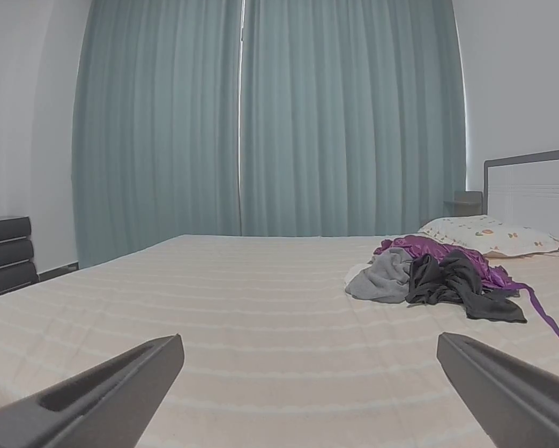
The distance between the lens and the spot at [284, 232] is 2012 millimetres.
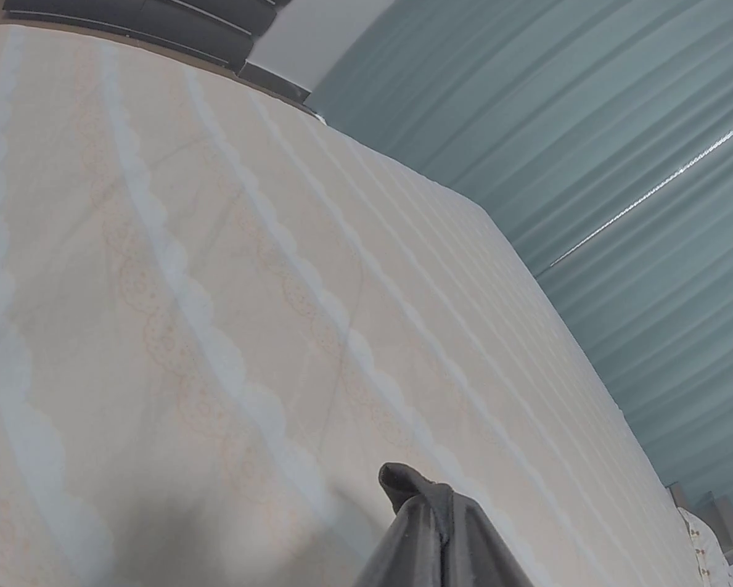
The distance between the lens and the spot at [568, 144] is 1120 millimetres.
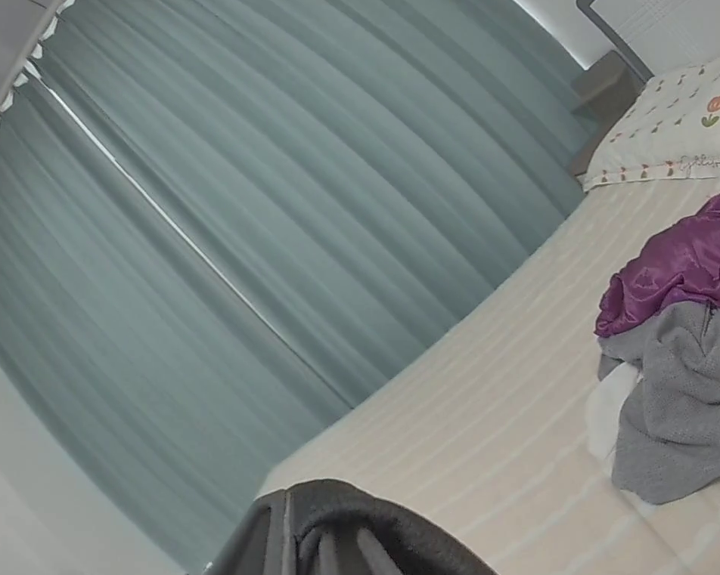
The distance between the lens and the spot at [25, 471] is 1587 millimetres.
